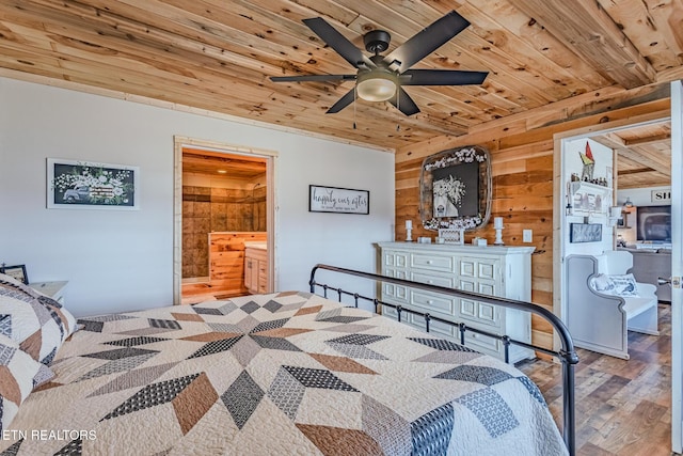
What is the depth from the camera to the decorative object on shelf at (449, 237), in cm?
383.2
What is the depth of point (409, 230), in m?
4.352
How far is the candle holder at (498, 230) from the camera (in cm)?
336.9
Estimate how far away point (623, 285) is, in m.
3.791
